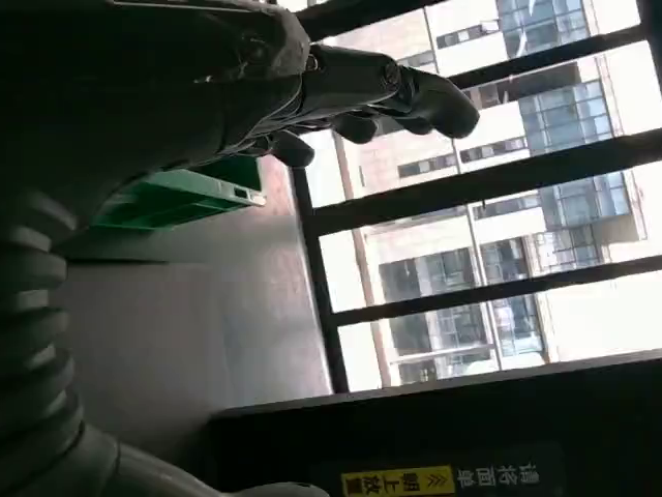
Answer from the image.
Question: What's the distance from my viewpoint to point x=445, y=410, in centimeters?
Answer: 33.6 centimeters

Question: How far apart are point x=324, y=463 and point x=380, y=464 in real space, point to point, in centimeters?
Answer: 4.8 centimeters

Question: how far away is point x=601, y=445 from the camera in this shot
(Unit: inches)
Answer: 11.6 inches

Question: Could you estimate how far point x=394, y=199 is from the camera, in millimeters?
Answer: 2702 millimeters

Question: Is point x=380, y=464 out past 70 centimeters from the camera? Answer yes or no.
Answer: no

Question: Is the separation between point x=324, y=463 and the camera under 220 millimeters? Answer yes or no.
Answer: no

